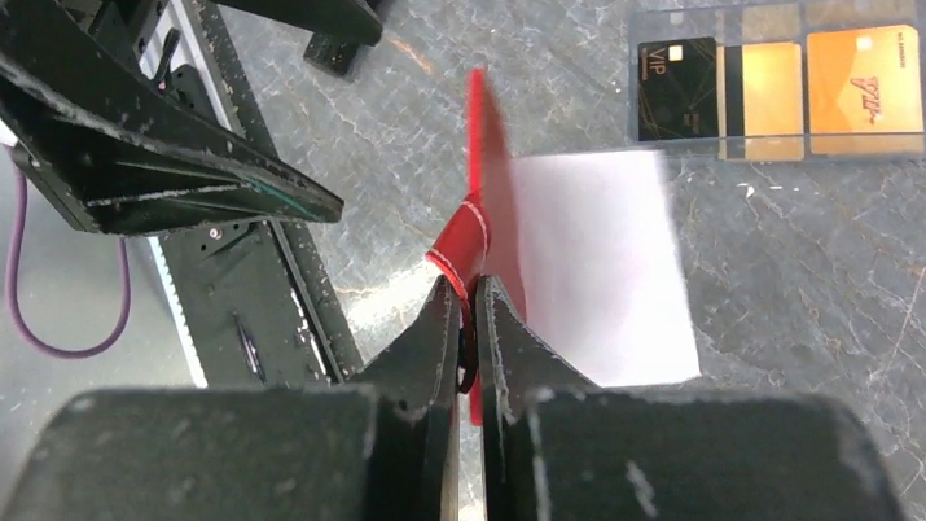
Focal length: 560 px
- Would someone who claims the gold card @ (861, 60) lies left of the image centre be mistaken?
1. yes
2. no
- 1
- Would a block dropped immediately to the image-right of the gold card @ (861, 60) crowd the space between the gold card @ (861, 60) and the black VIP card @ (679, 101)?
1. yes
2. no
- 2
